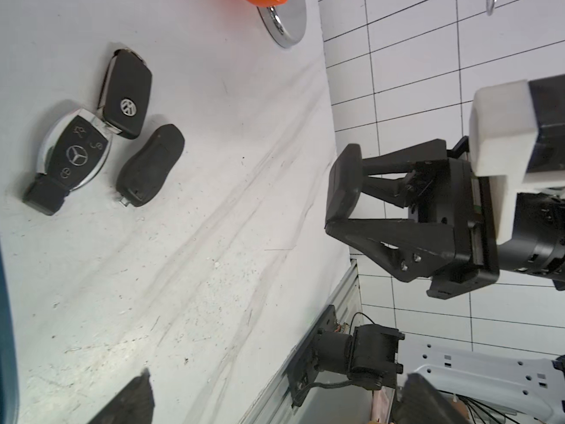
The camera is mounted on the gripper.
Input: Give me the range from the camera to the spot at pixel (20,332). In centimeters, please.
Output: about 19.0 centimeters
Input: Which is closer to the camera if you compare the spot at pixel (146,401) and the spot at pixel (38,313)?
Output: the spot at pixel (146,401)
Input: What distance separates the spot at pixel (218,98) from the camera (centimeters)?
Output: about 36.1 centimeters
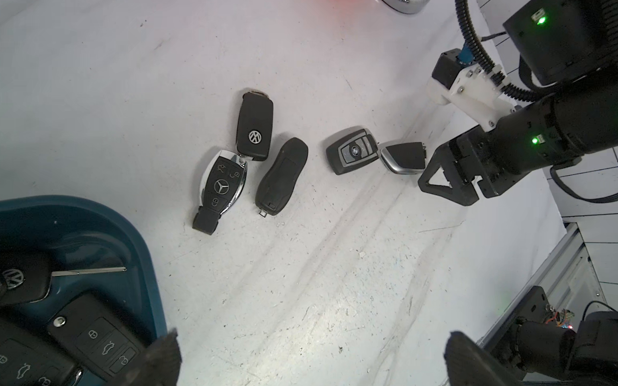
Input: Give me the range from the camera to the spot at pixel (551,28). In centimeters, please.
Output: about 18.4 centimeters
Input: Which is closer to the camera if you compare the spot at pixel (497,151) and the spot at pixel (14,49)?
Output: the spot at pixel (14,49)
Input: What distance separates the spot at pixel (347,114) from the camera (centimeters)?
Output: about 33.1 centimeters
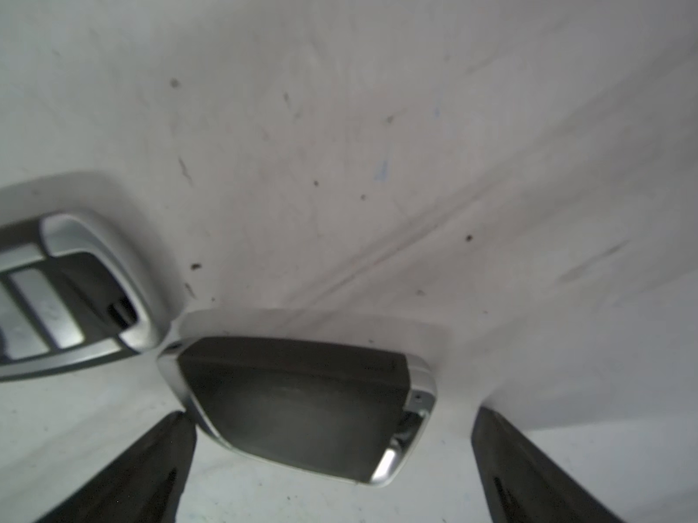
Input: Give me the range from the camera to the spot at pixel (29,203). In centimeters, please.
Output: about 7.4 centimeters
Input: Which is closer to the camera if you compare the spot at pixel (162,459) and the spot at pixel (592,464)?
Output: the spot at pixel (162,459)
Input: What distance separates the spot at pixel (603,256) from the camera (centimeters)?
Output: about 7.5 centimeters
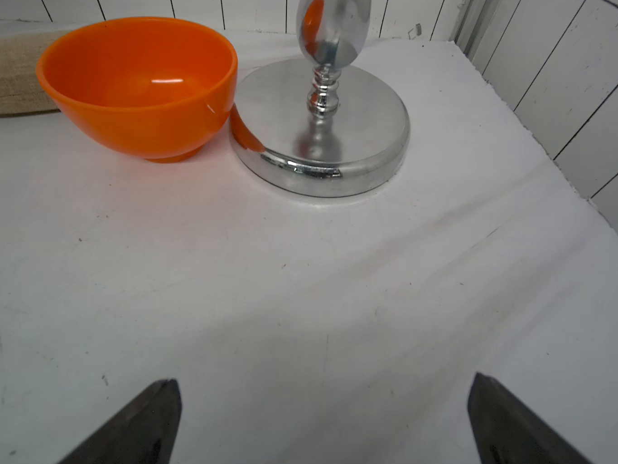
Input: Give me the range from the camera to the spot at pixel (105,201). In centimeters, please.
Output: about 20.2 centimeters
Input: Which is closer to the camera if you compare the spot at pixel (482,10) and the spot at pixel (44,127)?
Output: the spot at pixel (44,127)
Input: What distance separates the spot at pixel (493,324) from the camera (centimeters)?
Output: about 17.6 centimeters
